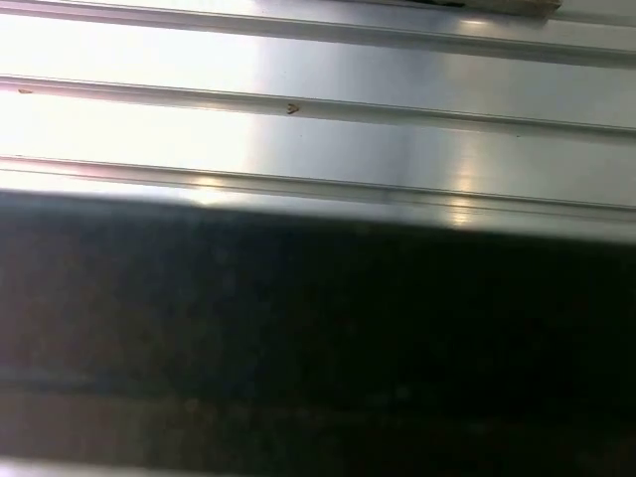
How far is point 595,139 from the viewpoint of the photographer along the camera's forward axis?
20.0 centimetres

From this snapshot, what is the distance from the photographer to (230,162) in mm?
195

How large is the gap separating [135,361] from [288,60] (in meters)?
0.157

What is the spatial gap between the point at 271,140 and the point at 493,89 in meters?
0.115

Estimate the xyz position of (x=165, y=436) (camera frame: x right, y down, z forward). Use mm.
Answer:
(-62, 80, 161)

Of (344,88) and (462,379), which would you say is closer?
(462,379)

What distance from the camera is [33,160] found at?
190 mm

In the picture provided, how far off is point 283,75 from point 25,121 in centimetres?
12.9

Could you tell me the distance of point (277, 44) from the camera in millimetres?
197

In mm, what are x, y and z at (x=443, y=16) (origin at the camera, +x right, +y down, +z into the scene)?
(65, -116, 199)

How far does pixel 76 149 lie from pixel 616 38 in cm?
27.8

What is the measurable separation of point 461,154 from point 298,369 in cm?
13.6

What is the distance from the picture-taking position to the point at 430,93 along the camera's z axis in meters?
0.198

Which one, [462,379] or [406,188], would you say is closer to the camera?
[462,379]

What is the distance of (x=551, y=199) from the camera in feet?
0.644

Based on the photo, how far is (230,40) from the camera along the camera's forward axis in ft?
0.643

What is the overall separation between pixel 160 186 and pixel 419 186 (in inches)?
5.03

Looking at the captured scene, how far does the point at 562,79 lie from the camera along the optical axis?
0.200 meters

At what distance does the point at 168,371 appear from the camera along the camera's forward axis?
161mm

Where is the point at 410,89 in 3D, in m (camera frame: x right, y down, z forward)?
(0.048, -0.077, 0.198)
